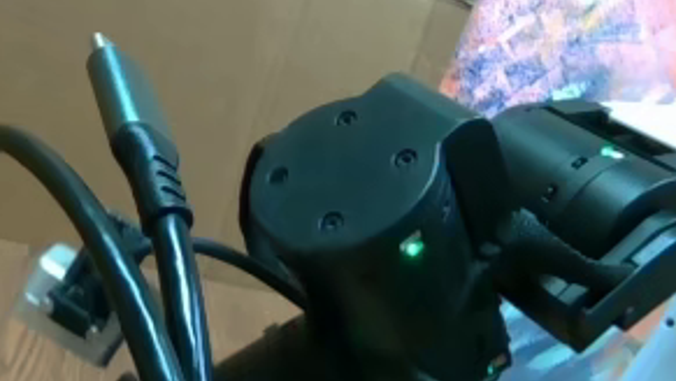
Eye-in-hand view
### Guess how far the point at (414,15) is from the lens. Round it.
94cm

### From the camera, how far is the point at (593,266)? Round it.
26cm

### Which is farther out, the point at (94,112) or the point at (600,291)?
the point at (94,112)

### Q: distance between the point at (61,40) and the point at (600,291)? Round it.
73cm

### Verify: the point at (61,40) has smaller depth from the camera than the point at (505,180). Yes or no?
no

